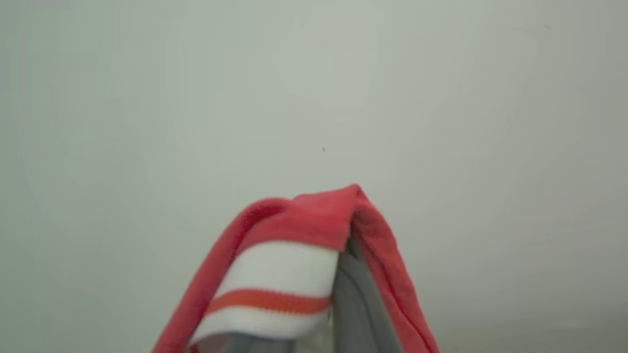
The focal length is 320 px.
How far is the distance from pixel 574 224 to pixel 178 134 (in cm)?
84.1

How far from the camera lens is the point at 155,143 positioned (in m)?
0.636

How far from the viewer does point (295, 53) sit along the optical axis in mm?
612

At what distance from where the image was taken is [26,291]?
2.231ft

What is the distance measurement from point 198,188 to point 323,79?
0.329 m

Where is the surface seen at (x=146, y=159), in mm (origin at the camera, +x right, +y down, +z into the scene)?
(-333, -33, 640)

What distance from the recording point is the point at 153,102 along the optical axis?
625 millimetres

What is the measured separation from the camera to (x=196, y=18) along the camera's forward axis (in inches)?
23.74

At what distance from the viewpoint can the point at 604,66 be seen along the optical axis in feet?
1.984

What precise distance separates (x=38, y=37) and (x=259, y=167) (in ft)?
1.595

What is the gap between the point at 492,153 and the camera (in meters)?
0.635

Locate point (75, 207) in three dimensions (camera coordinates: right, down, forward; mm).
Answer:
(-490, 64, 654)

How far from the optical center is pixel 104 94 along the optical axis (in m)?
0.623

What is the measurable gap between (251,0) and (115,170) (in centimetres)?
42.4

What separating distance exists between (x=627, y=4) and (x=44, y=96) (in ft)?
3.771

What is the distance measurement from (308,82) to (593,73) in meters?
0.563

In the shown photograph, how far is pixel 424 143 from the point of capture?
634 mm

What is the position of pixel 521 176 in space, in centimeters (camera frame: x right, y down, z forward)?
(42.4, 0.0, 64.1)
